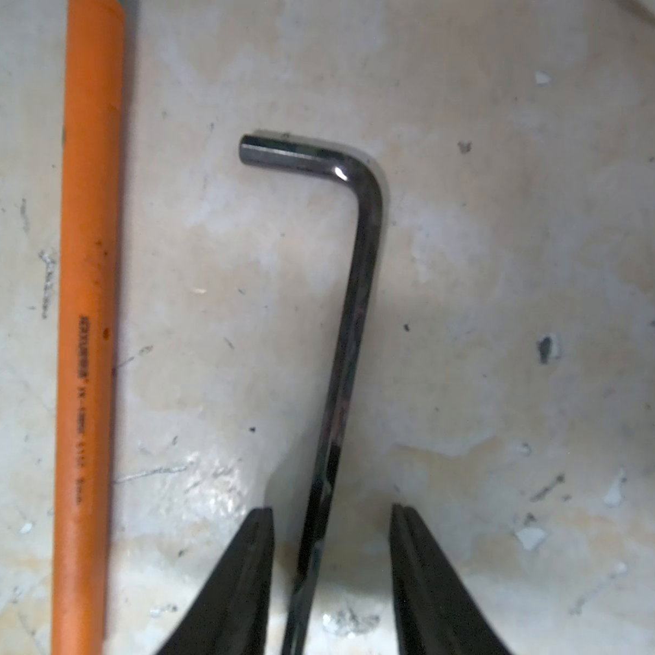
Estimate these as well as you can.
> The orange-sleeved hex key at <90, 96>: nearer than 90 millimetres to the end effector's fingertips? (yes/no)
No.
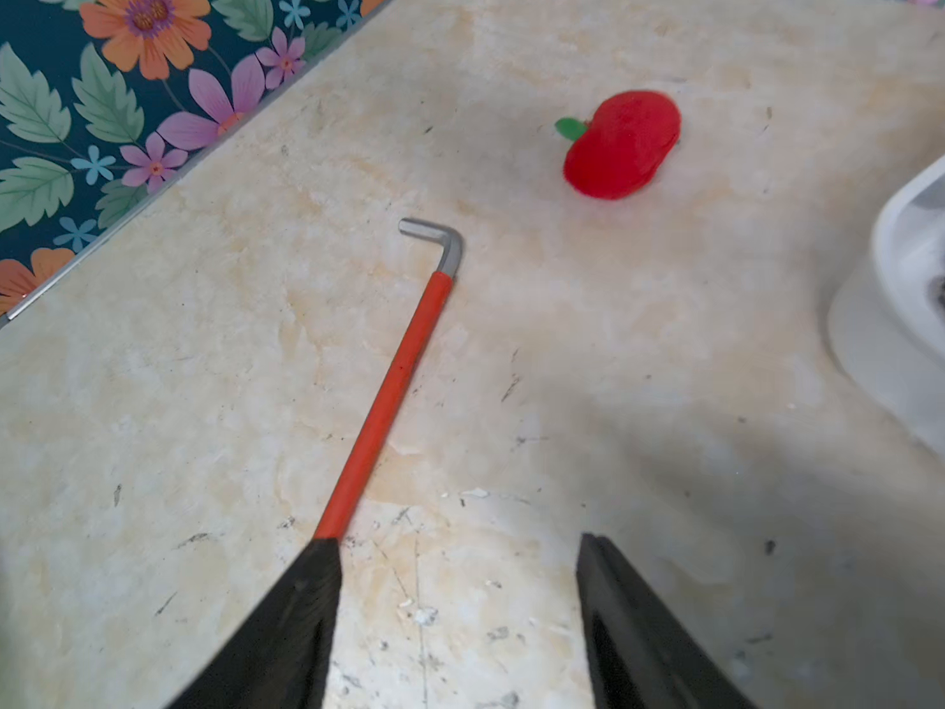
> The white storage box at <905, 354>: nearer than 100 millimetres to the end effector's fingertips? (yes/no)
No.
